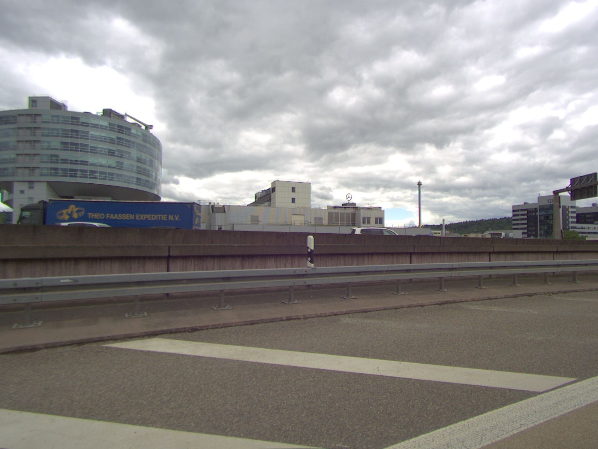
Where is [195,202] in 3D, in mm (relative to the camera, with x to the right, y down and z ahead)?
(-9495, -1922, 34052)

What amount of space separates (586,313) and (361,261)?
4.42 m

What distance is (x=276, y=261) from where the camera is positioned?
7.81 meters

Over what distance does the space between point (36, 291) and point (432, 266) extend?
7.15 metres

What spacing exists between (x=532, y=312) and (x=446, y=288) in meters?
2.18

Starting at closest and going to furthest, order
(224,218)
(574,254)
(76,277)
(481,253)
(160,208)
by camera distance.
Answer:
(76,277) → (481,253) → (574,254) → (160,208) → (224,218)

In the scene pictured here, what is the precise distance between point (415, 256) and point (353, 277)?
10.6 feet

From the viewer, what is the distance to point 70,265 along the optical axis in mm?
6009

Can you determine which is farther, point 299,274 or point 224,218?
point 224,218

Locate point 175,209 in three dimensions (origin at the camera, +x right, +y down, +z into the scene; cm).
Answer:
(-1143, -135, 3435)

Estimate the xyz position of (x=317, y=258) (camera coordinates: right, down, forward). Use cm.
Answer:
(43, 74, 828)

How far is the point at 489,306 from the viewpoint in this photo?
7.04 m

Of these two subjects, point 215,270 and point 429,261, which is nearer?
point 215,270

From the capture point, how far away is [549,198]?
42383mm

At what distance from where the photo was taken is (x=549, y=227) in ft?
139

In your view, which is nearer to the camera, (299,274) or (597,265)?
(299,274)

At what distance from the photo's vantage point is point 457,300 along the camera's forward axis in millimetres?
7603

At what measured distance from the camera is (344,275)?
705 cm

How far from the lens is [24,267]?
5728mm

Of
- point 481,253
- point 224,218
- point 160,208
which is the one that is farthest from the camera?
point 224,218

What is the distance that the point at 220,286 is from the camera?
5875 mm

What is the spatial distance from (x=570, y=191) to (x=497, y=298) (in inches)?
1644

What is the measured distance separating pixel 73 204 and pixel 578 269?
37642 mm
